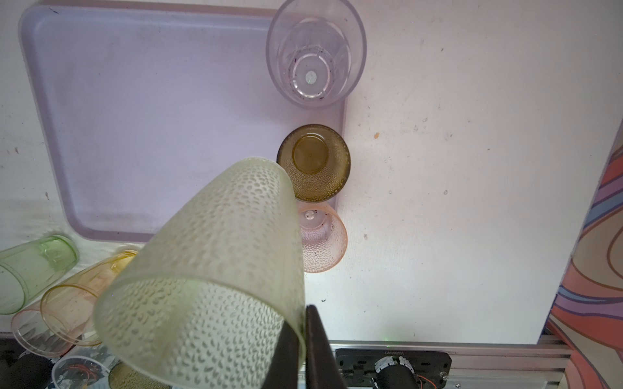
**Say the depth of the spot at column 384, row 288. Use metres. Format: JSON**
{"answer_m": 0.350}

**Say the depth of the spot at column 369, row 337. Use metres. Format: JSON**
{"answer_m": 0.384}

**Say the depth of the spot at column 219, row 40. Use metres. Format: JSON**
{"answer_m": 0.259}

